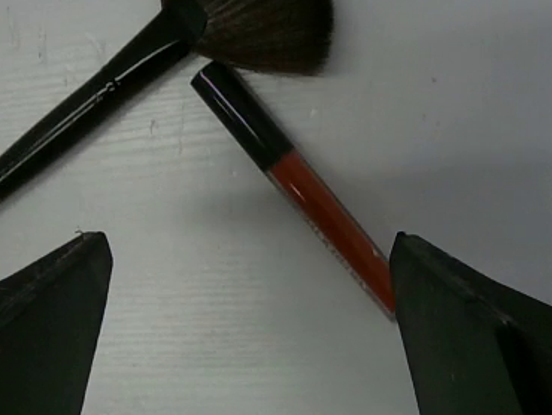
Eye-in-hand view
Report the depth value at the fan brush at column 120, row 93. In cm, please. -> 19.2 centimetres.
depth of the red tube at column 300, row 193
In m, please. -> 0.192 metres.
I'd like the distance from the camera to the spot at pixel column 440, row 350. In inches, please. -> 4.5 inches.
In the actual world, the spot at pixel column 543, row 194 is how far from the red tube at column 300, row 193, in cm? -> 7.9 centimetres.
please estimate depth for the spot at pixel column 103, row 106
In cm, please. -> 19.3 centimetres.
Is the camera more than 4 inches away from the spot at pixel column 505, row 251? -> Yes.
